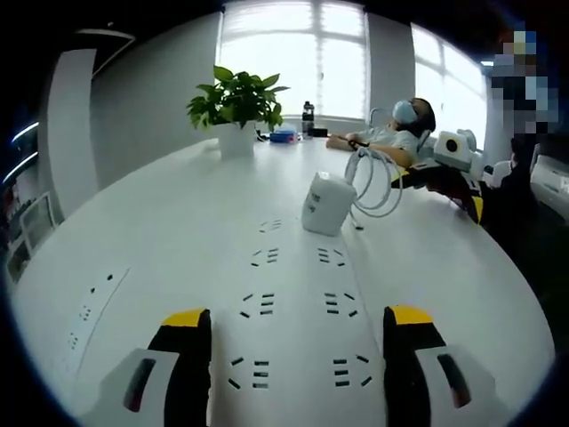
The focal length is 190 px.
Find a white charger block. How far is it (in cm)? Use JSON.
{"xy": [331, 196], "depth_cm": 15.5}
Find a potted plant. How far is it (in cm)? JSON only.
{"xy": [242, 100], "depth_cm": 49.6}
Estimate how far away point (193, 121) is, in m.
0.623
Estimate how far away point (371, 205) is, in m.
0.291
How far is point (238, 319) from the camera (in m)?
0.103
